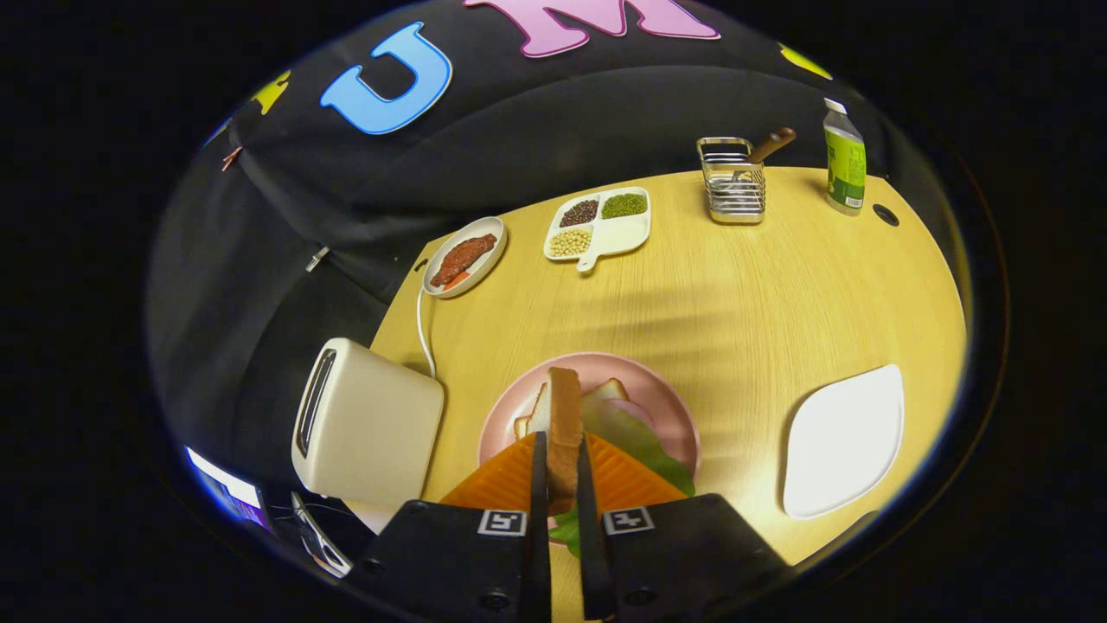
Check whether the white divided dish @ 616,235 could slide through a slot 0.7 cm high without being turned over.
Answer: no
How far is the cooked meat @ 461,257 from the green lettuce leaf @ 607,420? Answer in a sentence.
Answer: Measured in 3D, the distance from the cooked meat @ 461,257 to the green lettuce leaf @ 607,420 is 44.7 cm.
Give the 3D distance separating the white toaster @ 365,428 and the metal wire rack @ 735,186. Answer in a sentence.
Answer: Measured point to point, the white toaster @ 365,428 and the metal wire rack @ 735,186 are 54.2 cm apart.
